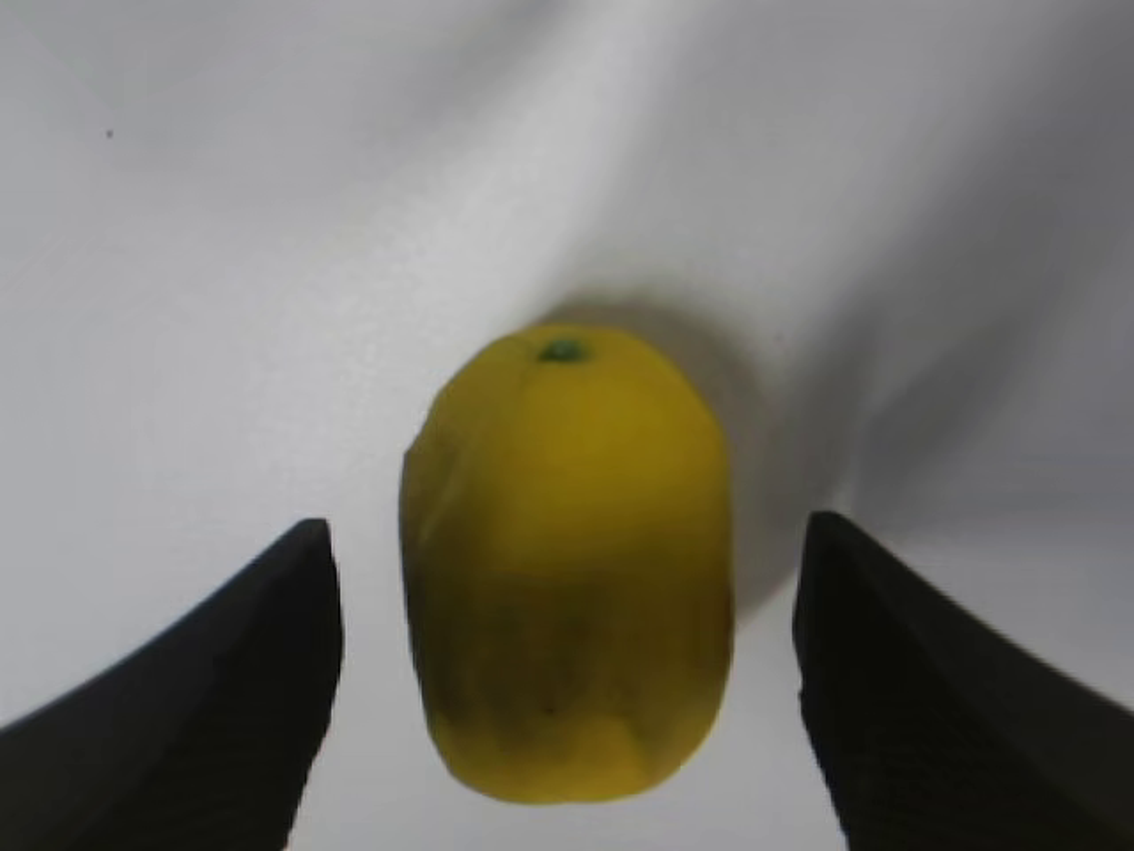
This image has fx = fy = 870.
Judging by the image, how wide do you think the lemon at (567, 568) is? Use cm.
Answer: 4.2 cm
Quick question, how long is the lemon at (567, 568)? Use cm.
Answer: 6.2 cm
Report the depth value at the lemon at (567, 568). Use cm.
Answer: 9.9 cm
